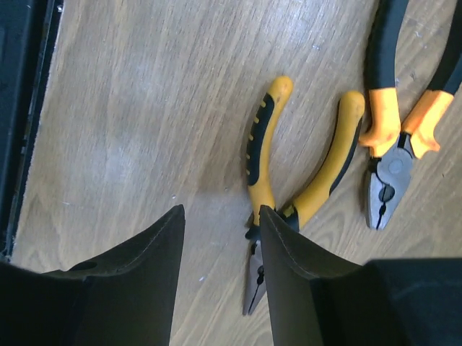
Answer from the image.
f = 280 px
Which side should I shove the orange-and-black pliers at (395,143) from, right or left, so it slides out of the frame across the more distant side edge?
right
If the orange-and-black pliers at (395,143) had been mistakenly moved to exactly where the yellow-handled pliers at (299,212) is, which way would it need to go back in the image, left or right?
right
Which of the yellow-handled pliers at (299,212) or the orange-and-black pliers at (395,143) survives longer if the picture is cropped downward from its top?
the yellow-handled pliers
